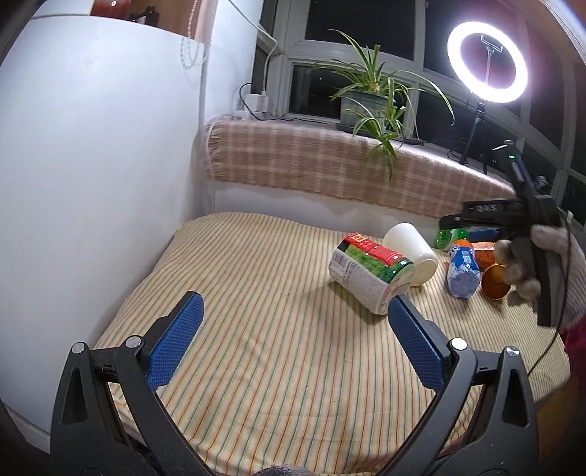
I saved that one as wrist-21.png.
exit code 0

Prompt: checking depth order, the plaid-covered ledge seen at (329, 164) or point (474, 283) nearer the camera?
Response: Point (474, 283)

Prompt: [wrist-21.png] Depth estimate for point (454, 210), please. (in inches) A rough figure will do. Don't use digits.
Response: Seventeen inches

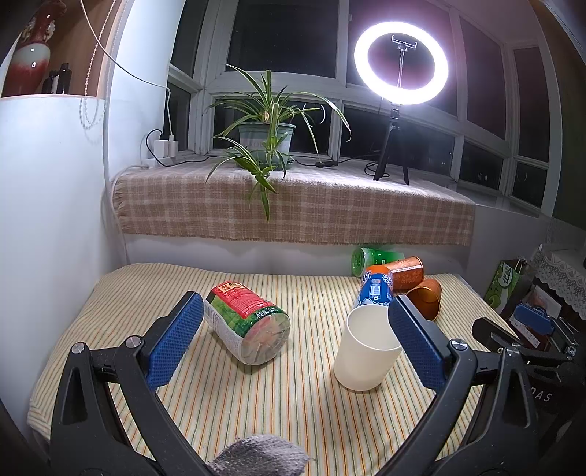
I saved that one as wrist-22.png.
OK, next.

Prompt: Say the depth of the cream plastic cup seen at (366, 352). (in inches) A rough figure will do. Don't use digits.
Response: Seven inches

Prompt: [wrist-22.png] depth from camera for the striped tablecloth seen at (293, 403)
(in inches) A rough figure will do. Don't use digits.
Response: Eight inches

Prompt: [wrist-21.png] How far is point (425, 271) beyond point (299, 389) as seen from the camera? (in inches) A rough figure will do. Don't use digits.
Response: Five inches

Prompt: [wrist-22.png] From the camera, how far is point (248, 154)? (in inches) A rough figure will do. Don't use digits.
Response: Fourteen inches

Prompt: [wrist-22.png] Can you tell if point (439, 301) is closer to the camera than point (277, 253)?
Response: Yes

